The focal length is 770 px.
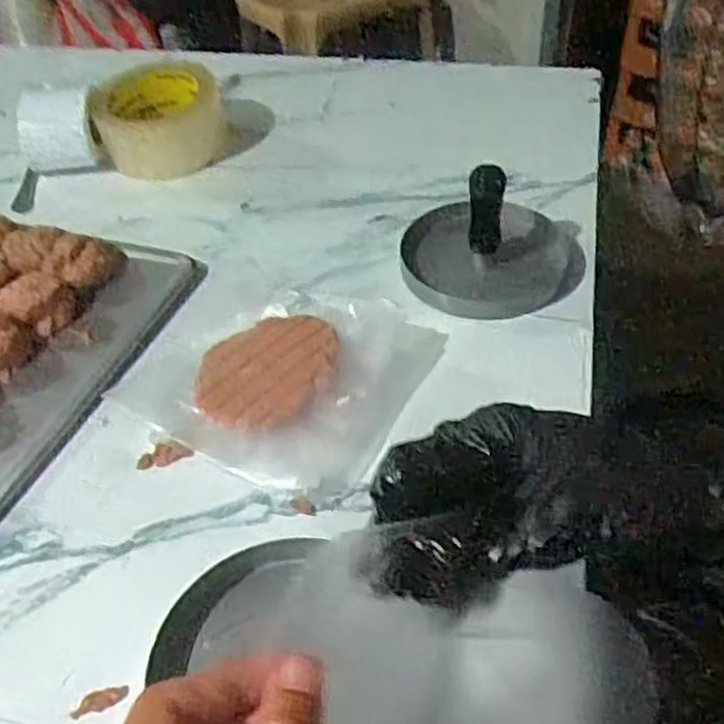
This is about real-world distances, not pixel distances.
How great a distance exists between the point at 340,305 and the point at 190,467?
14.9cm

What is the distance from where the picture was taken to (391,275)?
51.6 centimetres

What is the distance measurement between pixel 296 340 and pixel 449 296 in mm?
105

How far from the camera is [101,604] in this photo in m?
0.360

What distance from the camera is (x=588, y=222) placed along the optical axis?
21.55 inches

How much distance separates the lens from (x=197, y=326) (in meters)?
0.472

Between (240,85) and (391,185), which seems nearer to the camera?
(391,185)

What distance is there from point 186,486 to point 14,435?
0.366 ft

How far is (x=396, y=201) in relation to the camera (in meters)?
0.576

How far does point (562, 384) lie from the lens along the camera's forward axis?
0.449 meters

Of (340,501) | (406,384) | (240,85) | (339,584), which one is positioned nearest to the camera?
(339,584)

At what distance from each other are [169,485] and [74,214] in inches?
11.07

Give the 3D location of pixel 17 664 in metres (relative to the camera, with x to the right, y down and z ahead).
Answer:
(-0.153, 0.134, 0.341)

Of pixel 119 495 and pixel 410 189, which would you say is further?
pixel 410 189

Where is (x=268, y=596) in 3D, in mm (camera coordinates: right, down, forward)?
(-43, 107, 352)

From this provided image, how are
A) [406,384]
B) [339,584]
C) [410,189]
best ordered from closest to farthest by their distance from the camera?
[339,584], [406,384], [410,189]

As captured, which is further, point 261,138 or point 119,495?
point 261,138

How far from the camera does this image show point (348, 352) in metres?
0.439

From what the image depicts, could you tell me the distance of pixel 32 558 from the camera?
378 mm

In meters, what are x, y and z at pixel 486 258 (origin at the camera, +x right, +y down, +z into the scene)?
(0.082, -0.068, 0.507)

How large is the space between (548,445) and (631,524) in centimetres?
3.7

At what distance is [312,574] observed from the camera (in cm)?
35.7

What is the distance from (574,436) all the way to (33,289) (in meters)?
0.359
